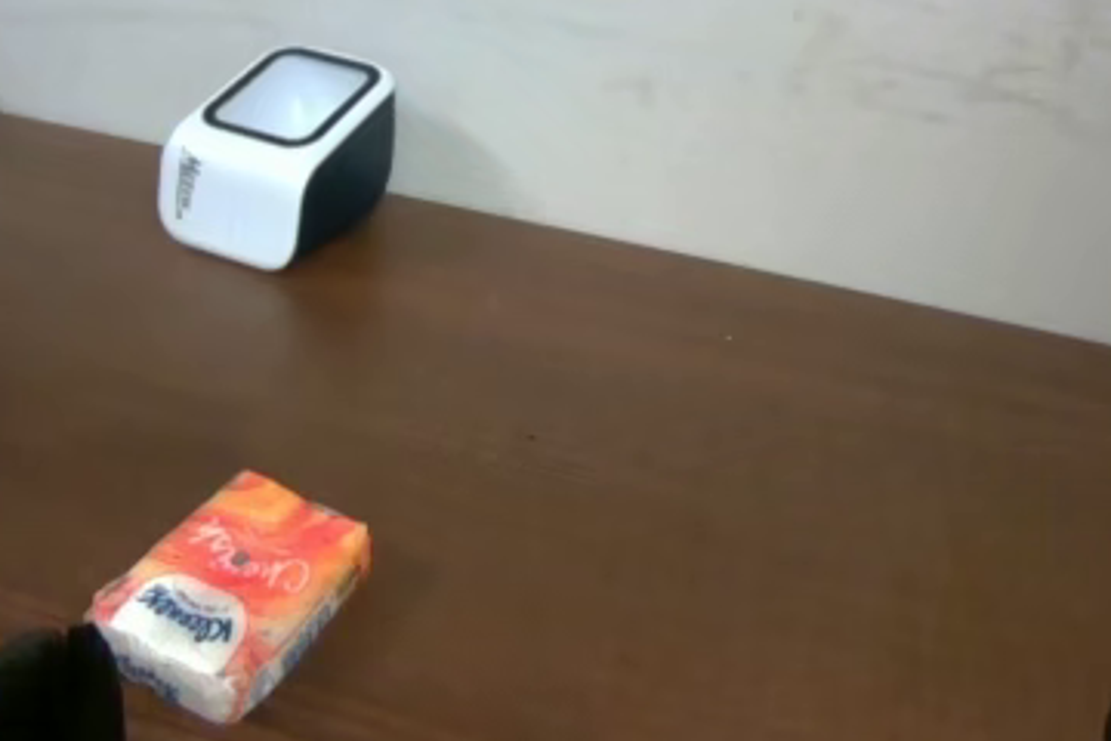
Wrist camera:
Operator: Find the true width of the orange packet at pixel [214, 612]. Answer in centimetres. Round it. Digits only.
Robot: 8
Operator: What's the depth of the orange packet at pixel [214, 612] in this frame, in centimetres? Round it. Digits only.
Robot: 29
